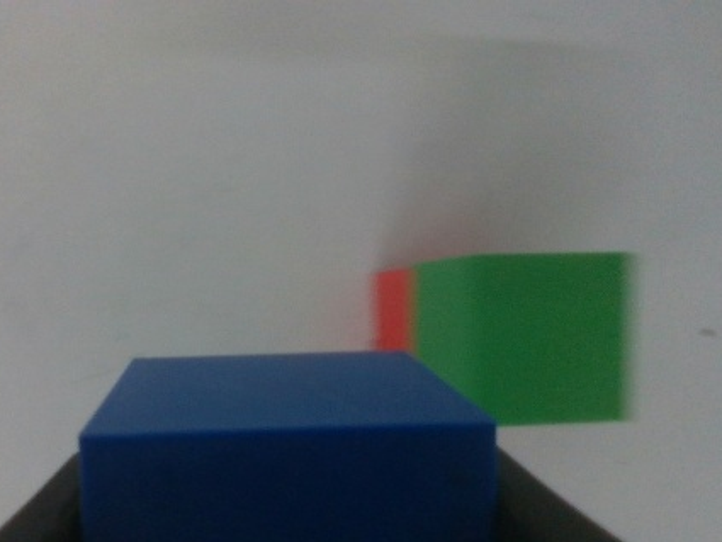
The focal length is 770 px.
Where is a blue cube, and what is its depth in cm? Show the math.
Location: (291, 478)
Opposite edges: (82, 481), (495, 481)
Size in the image = 495 - 82 = 413 px
Physical size ≈ 5.4 cm
Depth = focal length × physical size / size in the image = 770 × 5.4 / 413 = 10.1 cm
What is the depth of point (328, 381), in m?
0.139
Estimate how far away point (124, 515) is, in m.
0.104
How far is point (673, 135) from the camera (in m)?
0.324
